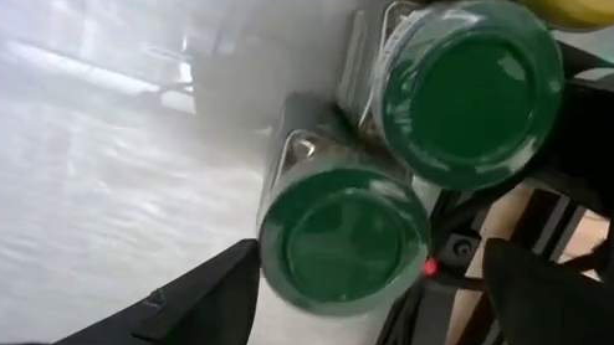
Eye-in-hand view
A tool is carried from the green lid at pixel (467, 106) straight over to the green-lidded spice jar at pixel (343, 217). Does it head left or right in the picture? left
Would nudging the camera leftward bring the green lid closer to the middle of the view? no
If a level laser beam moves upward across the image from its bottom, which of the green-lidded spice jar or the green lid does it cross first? the green-lidded spice jar
